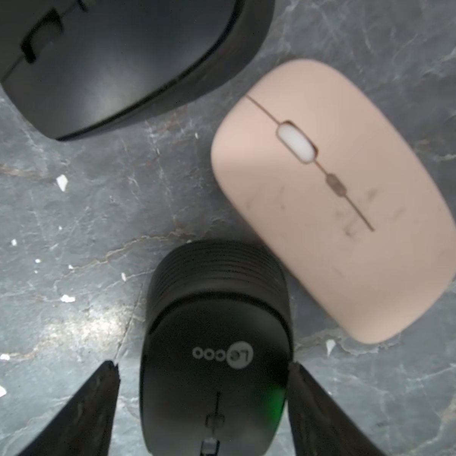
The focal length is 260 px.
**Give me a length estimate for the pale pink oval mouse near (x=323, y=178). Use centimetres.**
around 10.5cm

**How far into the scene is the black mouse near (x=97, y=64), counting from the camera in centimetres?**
around 7.7cm

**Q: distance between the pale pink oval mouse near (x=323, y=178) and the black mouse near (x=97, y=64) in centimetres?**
around 7.8cm

